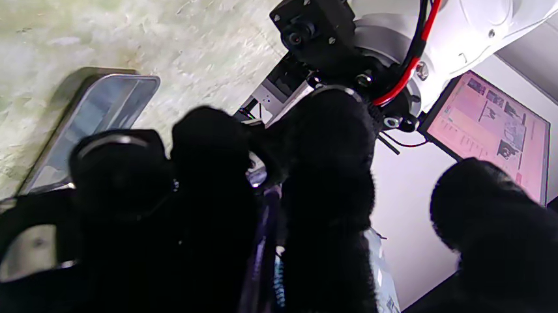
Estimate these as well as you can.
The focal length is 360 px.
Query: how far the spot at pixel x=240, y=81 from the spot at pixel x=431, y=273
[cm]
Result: 385.7 centimetres
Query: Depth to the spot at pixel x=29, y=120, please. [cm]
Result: 30.4 centimetres
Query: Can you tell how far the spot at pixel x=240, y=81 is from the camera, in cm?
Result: 75.7 centimetres
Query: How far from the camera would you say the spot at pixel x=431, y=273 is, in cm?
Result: 397.3 centimetres
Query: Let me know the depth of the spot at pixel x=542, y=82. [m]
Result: 3.354 metres
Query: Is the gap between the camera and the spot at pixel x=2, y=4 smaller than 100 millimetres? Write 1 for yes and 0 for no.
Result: 0
